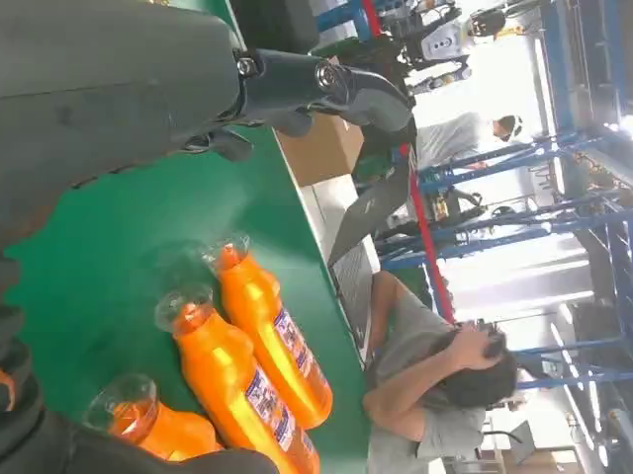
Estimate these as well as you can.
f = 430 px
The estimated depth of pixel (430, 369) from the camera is 86cm.
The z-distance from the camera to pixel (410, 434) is 85cm.
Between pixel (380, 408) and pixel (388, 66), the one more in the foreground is pixel (380, 408).
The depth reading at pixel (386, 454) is 86cm.
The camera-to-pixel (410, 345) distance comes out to 99cm.
